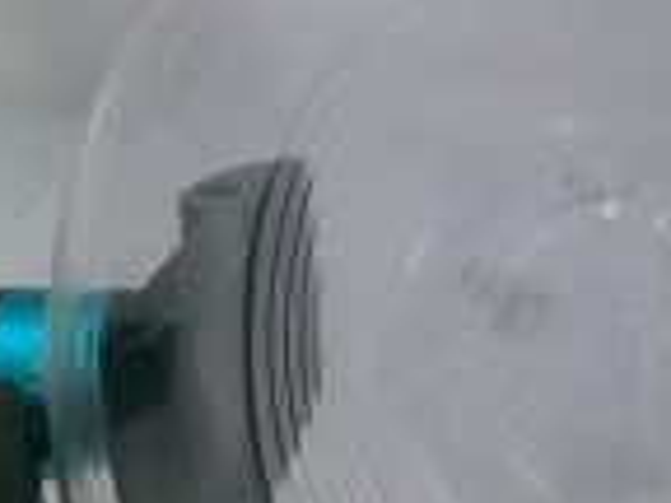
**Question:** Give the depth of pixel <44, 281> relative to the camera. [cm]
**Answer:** 23.0

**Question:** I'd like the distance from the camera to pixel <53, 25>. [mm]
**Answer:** 224

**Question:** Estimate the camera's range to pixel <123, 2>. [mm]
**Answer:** 223

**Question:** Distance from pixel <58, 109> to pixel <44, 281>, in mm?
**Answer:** 45

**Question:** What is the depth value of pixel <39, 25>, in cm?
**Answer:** 22.4

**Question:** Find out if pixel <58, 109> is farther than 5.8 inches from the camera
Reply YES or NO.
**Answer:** YES

